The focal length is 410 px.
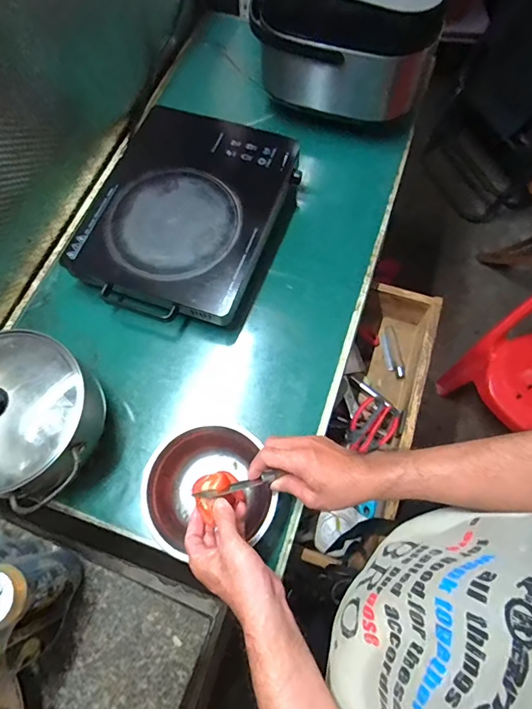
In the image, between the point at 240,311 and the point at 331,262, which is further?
the point at 331,262

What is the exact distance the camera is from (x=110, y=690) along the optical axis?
550mm

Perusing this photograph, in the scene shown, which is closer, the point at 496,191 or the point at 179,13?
the point at 179,13

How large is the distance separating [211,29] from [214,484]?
1192 mm

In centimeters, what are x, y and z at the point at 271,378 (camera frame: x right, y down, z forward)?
(0.9, 4.0, 68.0)

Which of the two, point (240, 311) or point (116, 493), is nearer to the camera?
point (116, 493)

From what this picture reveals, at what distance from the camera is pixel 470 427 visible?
59.10 inches

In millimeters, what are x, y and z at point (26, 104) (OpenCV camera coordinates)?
(-390, -407, 668)

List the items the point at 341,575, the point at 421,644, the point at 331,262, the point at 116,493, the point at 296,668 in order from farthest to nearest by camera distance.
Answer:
the point at 331,262, the point at 116,493, the point at 341,575, the point at 296,668, the point at 421,644

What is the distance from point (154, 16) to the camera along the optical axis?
904 millimetres

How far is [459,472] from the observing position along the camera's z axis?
0.417 m

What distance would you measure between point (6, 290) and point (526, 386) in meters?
1.387

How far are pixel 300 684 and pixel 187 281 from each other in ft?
1.772

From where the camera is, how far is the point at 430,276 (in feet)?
5.682

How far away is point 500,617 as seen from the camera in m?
0.253

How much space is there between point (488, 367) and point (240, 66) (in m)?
1.105

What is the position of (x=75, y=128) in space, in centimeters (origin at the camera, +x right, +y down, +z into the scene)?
(-36.2, -42.9, 78.0)

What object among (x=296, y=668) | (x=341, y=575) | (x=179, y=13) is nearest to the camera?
(x=296, y=668)

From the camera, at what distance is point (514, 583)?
25.5 cm

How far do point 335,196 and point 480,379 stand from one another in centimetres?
75.4

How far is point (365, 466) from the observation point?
456 mm

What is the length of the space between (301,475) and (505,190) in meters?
1.970

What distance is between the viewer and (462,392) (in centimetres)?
150.6
